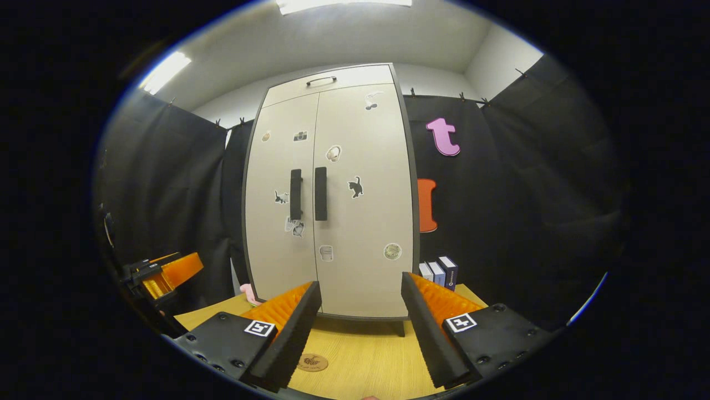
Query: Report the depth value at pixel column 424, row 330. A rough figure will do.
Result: about 7 centimeters
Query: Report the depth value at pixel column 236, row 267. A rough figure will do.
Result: about 94 centimeters
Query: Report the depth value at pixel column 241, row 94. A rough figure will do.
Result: about 120 centimeters
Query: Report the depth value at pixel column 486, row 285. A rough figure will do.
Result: about 77 centimeters
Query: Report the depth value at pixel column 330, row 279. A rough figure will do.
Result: about 44 centimeters
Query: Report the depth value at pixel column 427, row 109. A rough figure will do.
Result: about 96 centimeters
